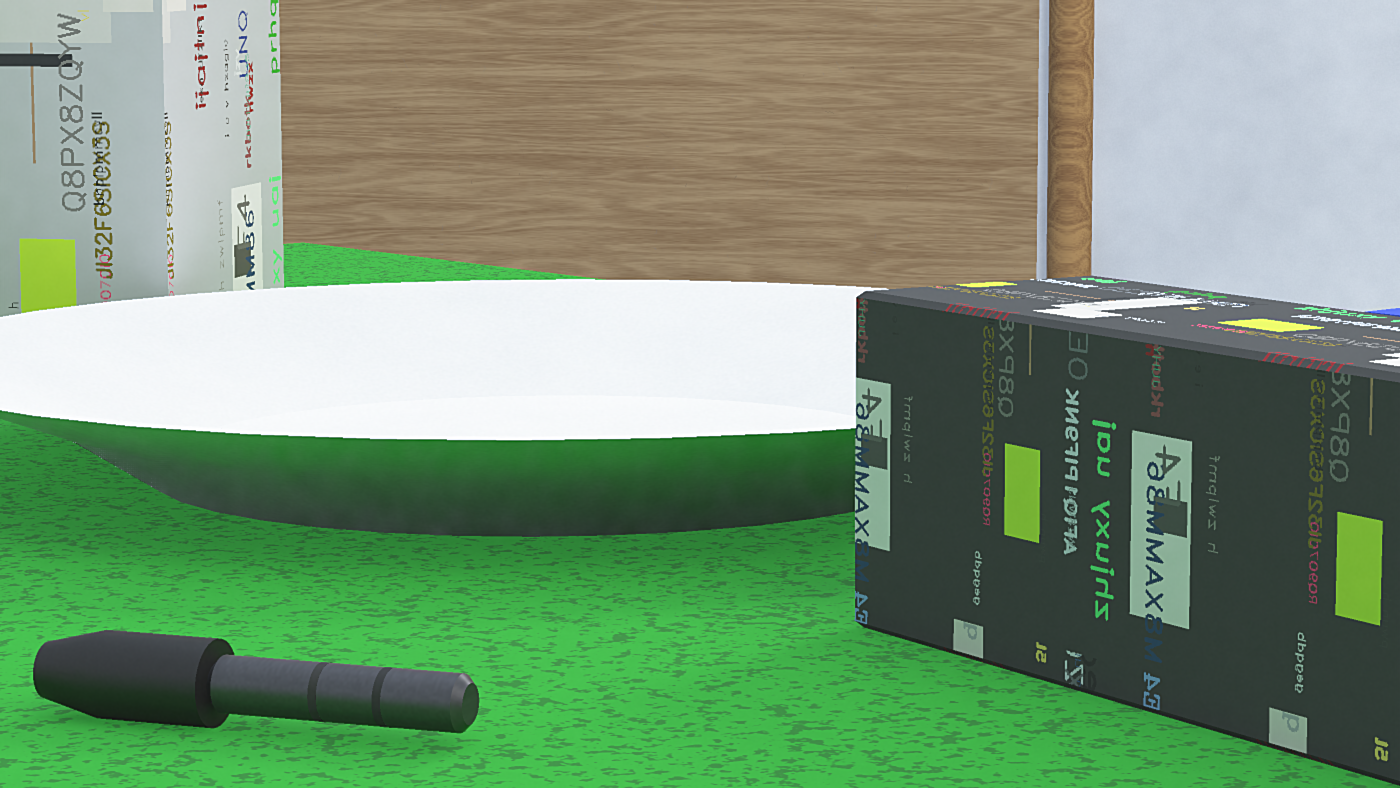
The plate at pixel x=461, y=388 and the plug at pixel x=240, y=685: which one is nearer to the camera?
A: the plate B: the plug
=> B
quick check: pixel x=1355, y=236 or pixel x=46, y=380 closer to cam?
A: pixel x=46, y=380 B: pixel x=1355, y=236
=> A
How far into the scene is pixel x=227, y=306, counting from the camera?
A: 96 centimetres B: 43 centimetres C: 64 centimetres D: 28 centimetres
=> C
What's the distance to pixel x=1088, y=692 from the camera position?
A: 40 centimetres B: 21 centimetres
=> A
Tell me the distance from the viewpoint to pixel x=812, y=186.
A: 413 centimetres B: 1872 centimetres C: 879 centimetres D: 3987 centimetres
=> A
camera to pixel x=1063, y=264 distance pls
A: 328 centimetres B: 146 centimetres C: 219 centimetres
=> C
